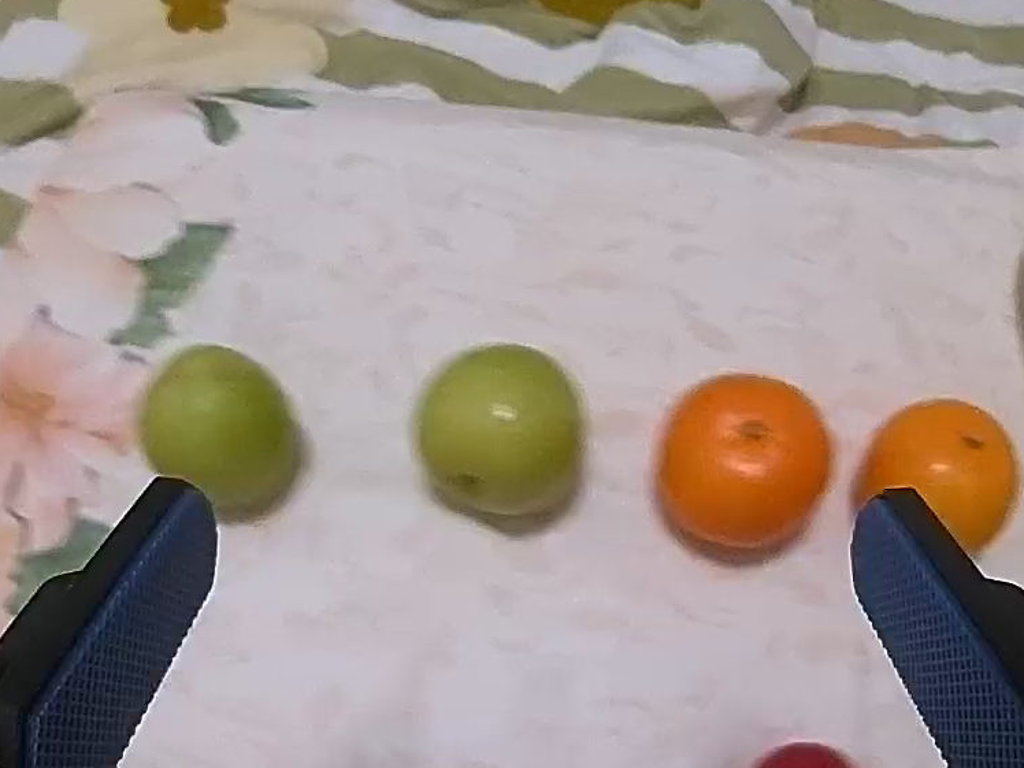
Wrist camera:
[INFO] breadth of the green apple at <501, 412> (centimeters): 5.1
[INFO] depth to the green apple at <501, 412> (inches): 9.7
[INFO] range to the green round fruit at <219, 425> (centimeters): 24.3
